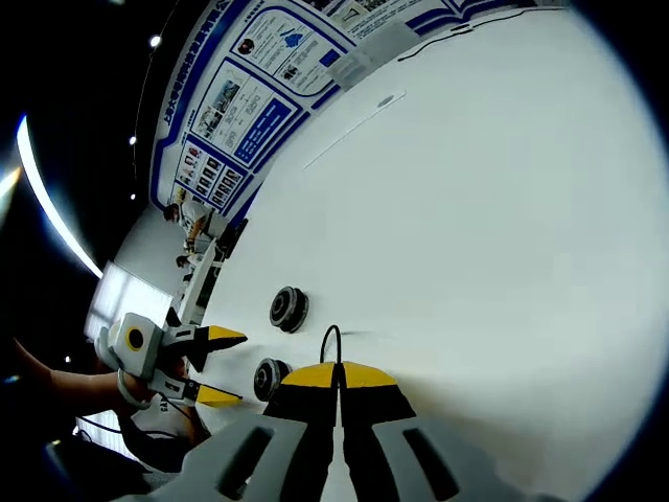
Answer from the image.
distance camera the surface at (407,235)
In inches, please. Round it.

6 inches

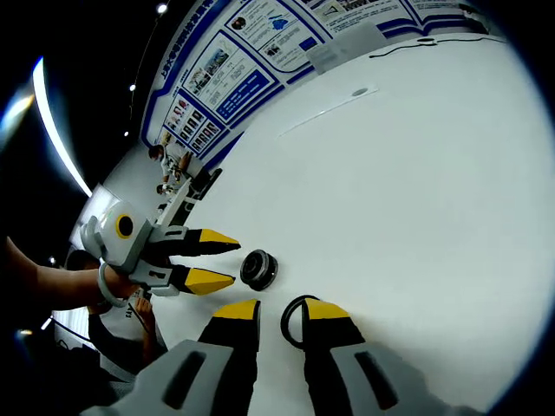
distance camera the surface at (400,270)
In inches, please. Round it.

4 inches

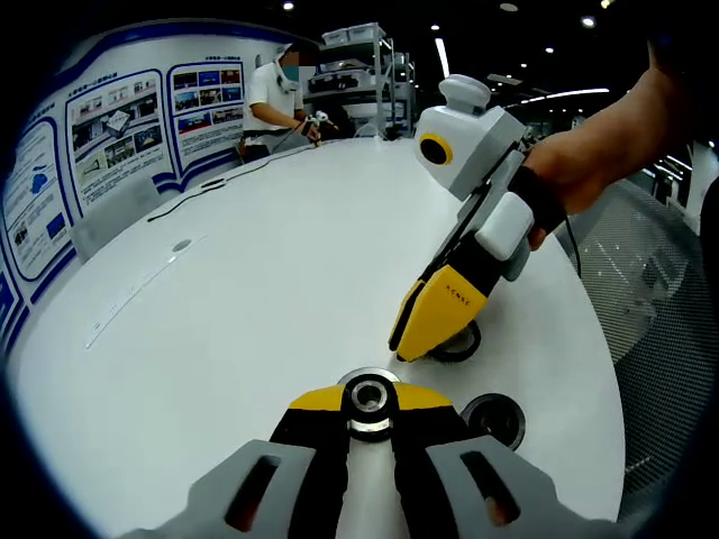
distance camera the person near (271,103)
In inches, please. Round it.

41 inches

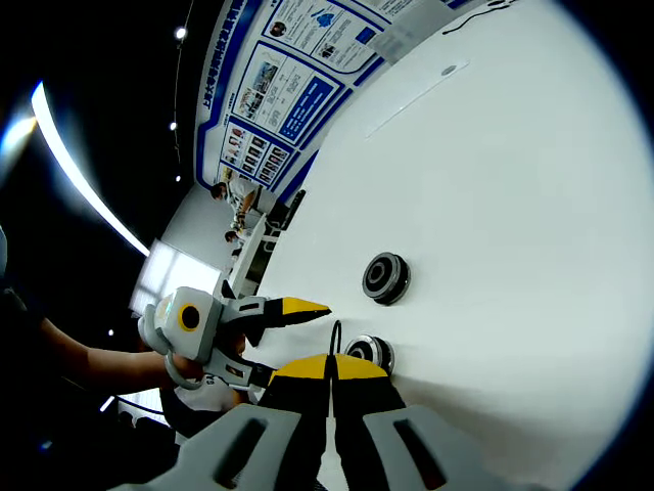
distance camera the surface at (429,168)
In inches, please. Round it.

8 inches

